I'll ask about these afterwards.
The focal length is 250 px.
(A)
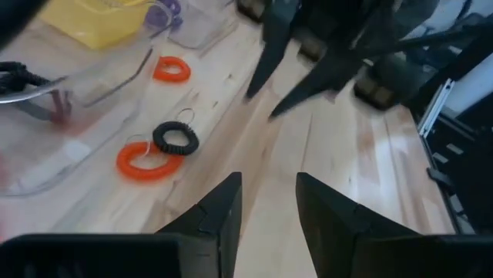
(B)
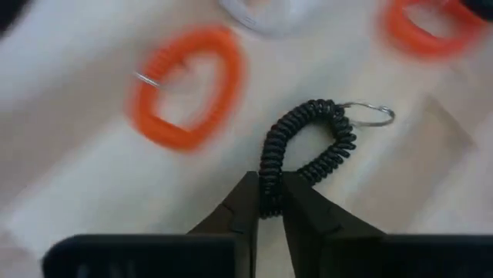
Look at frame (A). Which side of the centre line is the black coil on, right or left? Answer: left
